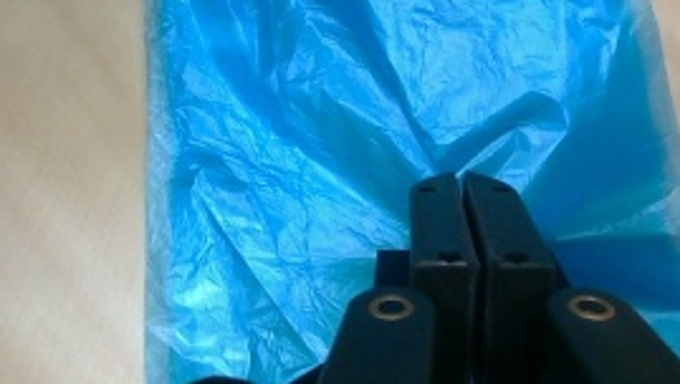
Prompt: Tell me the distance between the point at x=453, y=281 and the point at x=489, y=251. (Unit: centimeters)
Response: 0.7 cm

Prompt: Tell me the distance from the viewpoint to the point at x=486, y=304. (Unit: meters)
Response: 0.076 m

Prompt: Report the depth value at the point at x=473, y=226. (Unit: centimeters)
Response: 9.0 cm

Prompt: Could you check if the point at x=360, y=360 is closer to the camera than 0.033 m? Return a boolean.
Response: False

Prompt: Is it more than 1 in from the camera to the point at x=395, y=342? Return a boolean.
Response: True

